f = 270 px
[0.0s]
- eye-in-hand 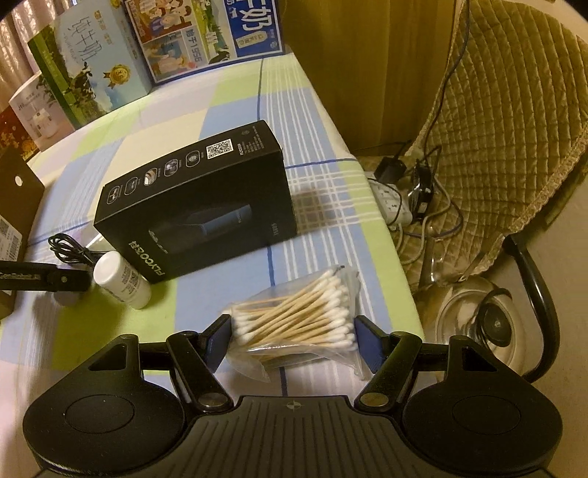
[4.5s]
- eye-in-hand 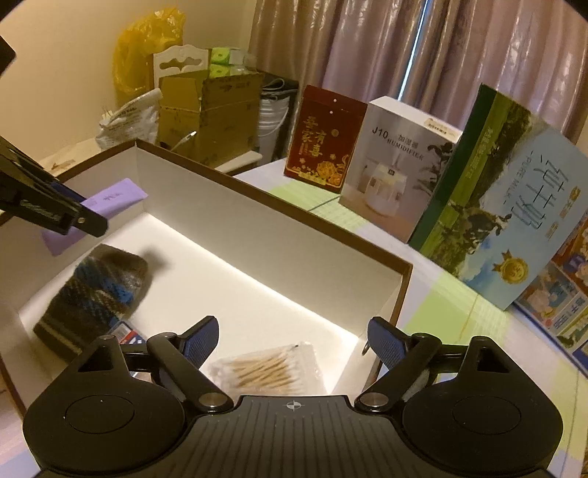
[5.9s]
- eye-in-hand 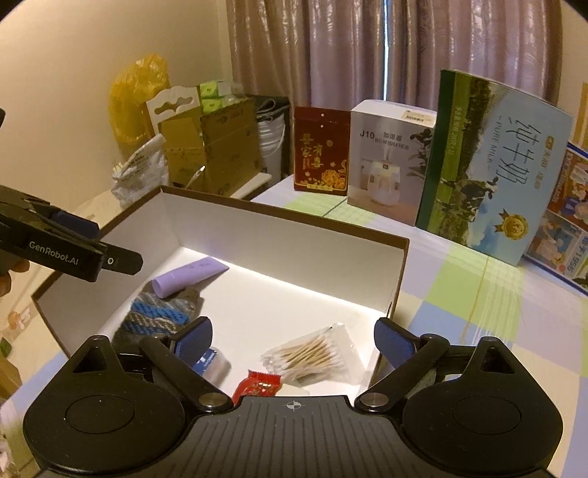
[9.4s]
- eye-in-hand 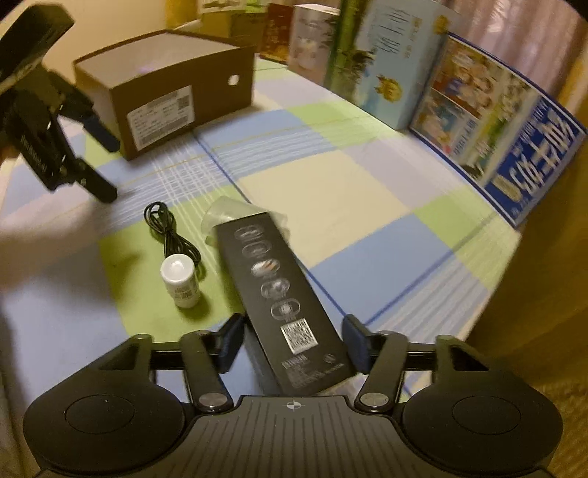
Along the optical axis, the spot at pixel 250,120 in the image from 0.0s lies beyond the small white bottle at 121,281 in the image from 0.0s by 0.144 m.
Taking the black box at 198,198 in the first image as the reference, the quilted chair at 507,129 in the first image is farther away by 0.222 m.
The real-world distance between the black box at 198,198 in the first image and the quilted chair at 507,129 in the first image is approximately 0.568 m.
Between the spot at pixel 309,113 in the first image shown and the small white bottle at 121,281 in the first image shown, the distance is 0.270 m.
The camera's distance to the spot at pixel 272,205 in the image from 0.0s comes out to 0.174 m.
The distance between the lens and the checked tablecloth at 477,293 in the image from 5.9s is 0.323 m.
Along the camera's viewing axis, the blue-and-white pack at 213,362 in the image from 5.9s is 0.256 m out.
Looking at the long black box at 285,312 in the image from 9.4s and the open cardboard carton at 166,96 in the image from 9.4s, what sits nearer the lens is the long black box.
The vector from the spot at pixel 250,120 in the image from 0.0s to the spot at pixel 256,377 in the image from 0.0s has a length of 0.287 m.
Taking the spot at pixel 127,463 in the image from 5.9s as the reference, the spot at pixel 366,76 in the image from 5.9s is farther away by 1.063 m.
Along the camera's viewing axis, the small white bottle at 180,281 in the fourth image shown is 0.176 m out.
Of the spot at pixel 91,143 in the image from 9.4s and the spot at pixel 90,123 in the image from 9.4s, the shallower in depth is the spot at pixel 90,123 in the image from 9.4s.
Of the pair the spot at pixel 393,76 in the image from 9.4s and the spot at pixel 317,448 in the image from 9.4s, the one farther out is the spot at pixel 393,76 in the image from 9.4s.
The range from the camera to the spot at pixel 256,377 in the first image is 0.140 m.
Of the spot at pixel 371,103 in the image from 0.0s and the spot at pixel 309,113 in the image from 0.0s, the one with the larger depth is the spot at pixel 371,103 in the image from 0.0s.
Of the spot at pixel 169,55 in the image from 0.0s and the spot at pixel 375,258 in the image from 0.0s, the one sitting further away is the spot at pixel 169,55 in the image from 0.0s.
